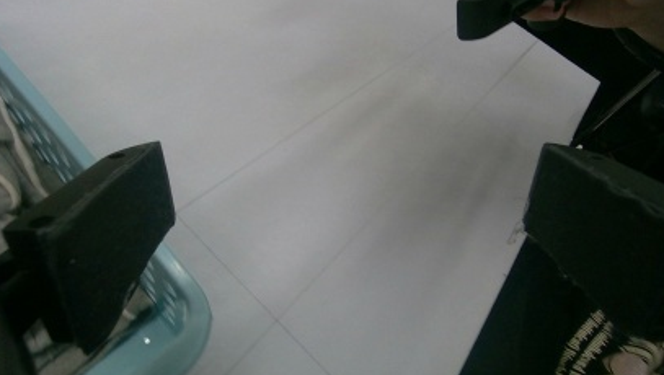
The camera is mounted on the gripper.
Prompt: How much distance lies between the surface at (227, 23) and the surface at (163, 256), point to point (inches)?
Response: I get 10.7 in.

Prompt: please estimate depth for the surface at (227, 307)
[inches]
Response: Looks like 8.0 in.

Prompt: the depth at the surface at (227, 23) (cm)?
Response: 33.0 cm from the camera.

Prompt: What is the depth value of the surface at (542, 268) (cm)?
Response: Looks like 29.4 cm.

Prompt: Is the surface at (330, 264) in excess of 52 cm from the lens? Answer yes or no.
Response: No.

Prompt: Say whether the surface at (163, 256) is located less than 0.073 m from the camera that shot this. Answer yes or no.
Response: No.

